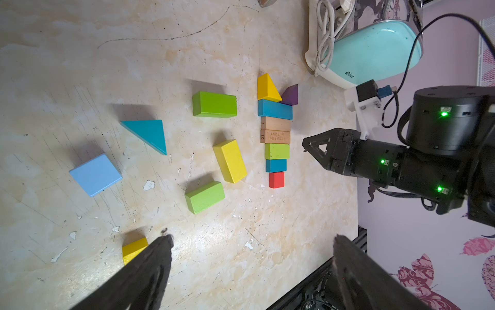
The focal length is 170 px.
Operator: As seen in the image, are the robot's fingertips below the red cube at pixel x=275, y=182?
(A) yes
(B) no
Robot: (A)
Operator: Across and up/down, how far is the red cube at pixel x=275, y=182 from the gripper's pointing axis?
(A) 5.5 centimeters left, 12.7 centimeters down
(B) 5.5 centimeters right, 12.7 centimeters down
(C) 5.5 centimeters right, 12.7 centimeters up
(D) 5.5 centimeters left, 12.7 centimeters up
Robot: (B)
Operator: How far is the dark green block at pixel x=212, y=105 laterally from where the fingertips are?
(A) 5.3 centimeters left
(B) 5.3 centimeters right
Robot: (A)
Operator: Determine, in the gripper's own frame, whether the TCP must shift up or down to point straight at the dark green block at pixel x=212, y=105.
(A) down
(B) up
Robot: (B)
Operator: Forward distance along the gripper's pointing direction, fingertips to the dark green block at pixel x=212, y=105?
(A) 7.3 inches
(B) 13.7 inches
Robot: (A)
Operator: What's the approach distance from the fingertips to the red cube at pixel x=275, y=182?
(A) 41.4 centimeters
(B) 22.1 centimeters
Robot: (B)
